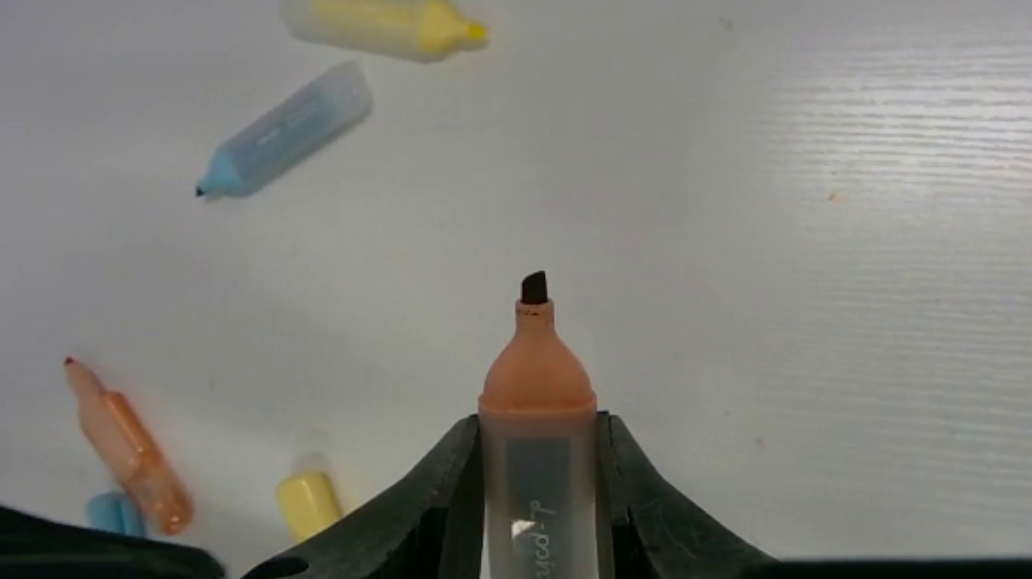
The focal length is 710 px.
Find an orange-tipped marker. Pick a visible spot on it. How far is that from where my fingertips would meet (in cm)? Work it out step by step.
Where the fingertips would meet: pixel (542, 433), depth ≈ 14.9 cm
Orange-tipped marker: pixel (118, 435), depth ≈ 35.1 cm
Ahead = object depth - fingertip depth = 35.1 - 14.9 = 20.2 cm
Right of the fingertips ≈ -22.1 cm
Down from the fingertips ≈ 2.8 cm
Straight-line distance = sqrt(ahead^2 + right^2 + down^2) = sqrt(20.2^2 + (-22.1)^2 + 2.8^2) = 30.1 cm
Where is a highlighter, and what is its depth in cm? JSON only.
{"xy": [537, 399], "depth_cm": 13.5}
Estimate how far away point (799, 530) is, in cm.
25.6
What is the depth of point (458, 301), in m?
0.300
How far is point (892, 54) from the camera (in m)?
0.242
